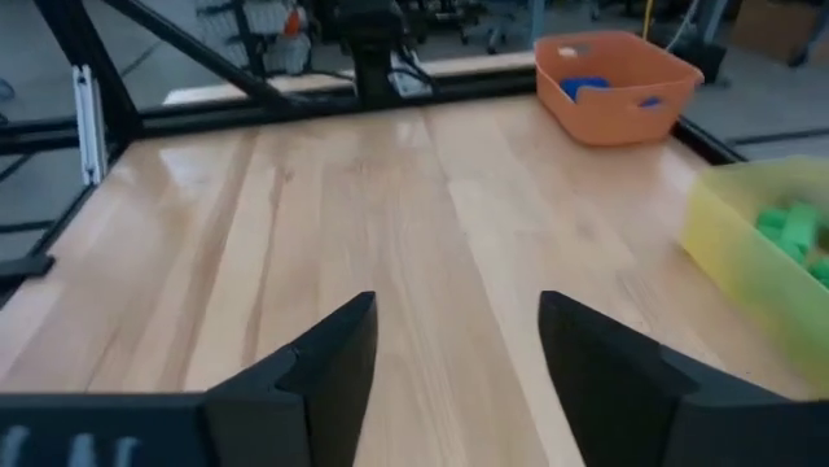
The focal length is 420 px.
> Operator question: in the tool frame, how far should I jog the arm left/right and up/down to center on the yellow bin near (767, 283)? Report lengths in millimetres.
Shift 231 millimetres right and 75 millimetres down.
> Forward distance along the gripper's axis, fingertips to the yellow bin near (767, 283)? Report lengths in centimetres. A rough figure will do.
Around 16 centimetres forward.
